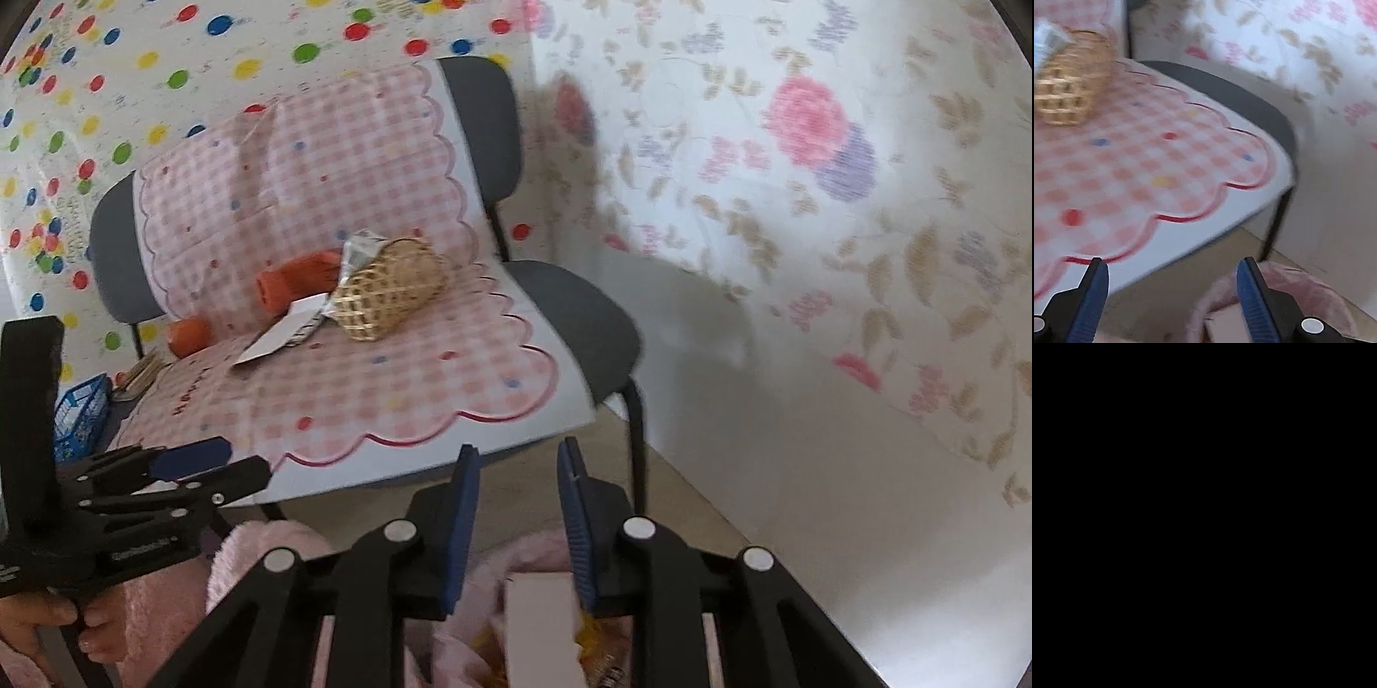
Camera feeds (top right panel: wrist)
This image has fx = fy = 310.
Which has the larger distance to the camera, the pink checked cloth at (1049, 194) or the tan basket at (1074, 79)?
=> The tan basket
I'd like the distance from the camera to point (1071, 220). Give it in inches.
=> 8.1 inches
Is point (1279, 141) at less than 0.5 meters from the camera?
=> Yes
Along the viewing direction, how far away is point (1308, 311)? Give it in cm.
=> 44.3 centimeters
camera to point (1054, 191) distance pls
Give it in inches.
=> 8.8 inches
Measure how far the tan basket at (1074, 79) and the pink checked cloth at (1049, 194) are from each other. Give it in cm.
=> 12.0 centimeters
